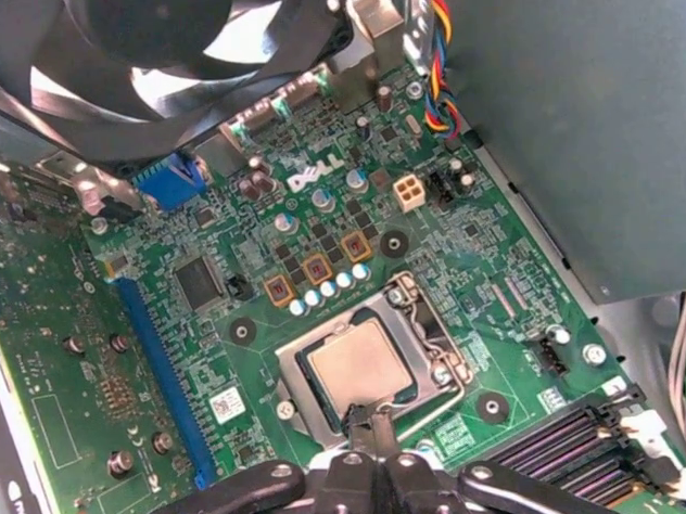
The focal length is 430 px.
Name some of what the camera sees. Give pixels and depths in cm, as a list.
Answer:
- green motherboard (464, 269): 17.9 cm
- metal-framed socket (432, 324): 17.4 cm
- cpu (358, 365): 17.2 cm
- fan (159, 51): 11.2 cm

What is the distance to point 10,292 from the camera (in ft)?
0.439

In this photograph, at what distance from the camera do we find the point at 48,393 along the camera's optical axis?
0.126m

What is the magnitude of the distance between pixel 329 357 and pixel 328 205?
6.5 cm

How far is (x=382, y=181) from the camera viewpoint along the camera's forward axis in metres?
0.185

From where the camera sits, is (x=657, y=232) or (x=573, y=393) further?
(x=573, y=393)

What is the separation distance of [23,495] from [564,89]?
0.611 ft

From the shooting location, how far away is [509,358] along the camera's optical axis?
170 millimetres

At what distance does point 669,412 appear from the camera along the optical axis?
0.164m

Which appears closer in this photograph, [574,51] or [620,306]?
[574,51]

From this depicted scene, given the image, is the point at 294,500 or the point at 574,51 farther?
the point at 574,51

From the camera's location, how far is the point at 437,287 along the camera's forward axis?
179mm

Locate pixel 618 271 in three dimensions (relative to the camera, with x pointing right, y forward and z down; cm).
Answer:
(9.7, 14.9, 0.5)

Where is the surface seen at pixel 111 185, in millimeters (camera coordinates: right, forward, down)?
(-101, 187, -31)

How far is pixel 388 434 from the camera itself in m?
0.128

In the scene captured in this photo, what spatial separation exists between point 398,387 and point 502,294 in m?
0.057

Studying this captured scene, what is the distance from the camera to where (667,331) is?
17.1 cm

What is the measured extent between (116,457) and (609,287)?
182 mm
